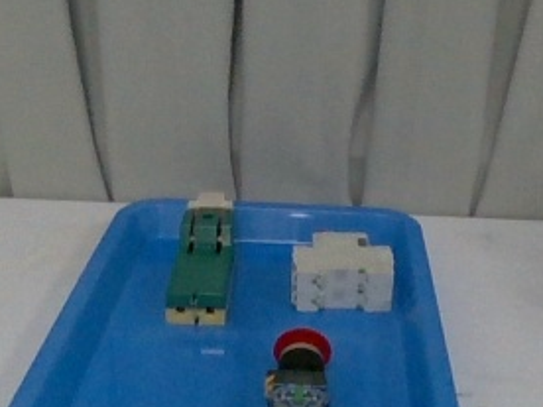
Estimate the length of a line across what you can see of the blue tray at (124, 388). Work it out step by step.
Real span ≈ 26.0 cm
Edges: (52, 328), (445, 349)
Span in pixels = √((445 - 52)² + (349 - 328)²) = 394 px
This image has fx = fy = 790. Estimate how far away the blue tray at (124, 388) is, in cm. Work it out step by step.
Depth = focal length × real span / span in pixels = 790 × 26.0 / 394 = 52.1 cm
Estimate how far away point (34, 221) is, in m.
0.722
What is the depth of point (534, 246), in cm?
70.5
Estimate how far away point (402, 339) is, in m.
0.576
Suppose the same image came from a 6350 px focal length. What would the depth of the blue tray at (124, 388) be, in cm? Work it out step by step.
Depth = focal length × real span / span in pixels = 6350 × 26.0 / 394 = 419.0 cm
